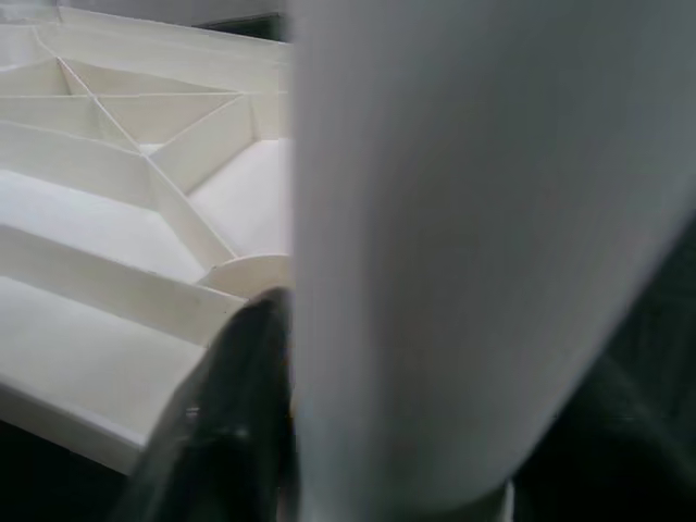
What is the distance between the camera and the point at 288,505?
0.216 ft

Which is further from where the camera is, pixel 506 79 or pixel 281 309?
pixel 281 309

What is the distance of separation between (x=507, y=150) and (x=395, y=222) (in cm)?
1.6

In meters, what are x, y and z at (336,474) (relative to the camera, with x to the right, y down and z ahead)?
(-0.002, 0.031, 0.061)

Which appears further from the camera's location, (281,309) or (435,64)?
(281,309)

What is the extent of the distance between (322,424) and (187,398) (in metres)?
0.019

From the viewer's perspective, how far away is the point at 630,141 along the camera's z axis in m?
0.056

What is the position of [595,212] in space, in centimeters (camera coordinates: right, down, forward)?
(3.3, -0.6, 5.8)

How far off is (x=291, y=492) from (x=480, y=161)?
0.054m

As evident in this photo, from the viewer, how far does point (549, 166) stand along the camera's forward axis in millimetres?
54

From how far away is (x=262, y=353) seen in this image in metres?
0.065

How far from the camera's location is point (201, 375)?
0.064 metres

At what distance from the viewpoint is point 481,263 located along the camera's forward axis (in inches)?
2.27

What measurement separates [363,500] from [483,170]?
0.155 feet

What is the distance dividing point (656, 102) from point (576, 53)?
0.014 meters

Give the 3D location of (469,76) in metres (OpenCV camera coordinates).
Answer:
(0.014, -0.021, 0.052)

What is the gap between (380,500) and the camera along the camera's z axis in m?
0.060

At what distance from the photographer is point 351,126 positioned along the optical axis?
5.7cm

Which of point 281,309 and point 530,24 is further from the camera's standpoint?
point 281,309

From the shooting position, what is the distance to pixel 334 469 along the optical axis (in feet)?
0.202
